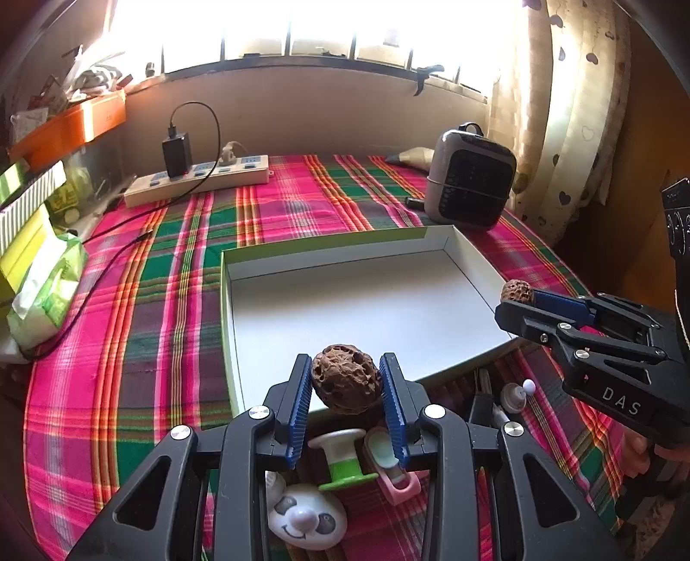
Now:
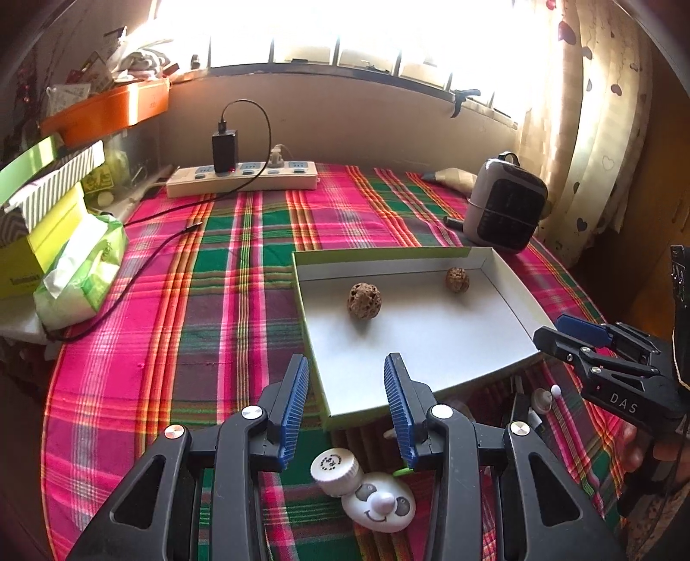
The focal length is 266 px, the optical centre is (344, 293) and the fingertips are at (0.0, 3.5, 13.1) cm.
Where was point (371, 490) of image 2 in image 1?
[290, 504]
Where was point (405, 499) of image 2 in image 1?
[329, 516]
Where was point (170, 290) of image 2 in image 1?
[119, 300]
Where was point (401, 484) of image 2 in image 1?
[329, 499]
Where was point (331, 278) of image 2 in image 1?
[269, 274]
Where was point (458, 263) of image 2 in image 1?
[416, 244]
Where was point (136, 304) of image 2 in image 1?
[92, 317]
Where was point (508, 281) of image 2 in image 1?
[472, 260]
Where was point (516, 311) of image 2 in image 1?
[482, 292]
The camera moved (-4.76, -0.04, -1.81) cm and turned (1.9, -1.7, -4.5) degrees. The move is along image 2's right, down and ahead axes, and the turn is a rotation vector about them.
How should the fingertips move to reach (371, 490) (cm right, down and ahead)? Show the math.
In image 1: (290, 504)
Lens distortion: too large to triangulate
Depth by eye ≈ 12.0 cm
Right of the camera ≈ 1.5 cm
Down from the camera ≈ 11.1 cm
Offset = (right, down, depth) − fingertips = (1.5, 11.1, 12.0) − (0.0, 3.5, 13.1) = (1.5, 7.6, -1.1) cm
Between the fingers? no
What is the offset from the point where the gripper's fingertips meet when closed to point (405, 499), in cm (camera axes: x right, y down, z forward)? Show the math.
In image 1: (329, 516)
Lens distortion: too large to triangulate
Depth by eye ≈ 11.6 cm
Right of the camera ≈ 3.5 cm
Down from the camera ≈ 11.8 cm
Offset = (right, down, depth) − fingertips = (3.5, 11.8, 11.6) − (0.0, 3.5, 13.1) = (3.5, 8.3, -1.5) cm
Between the fingers? no
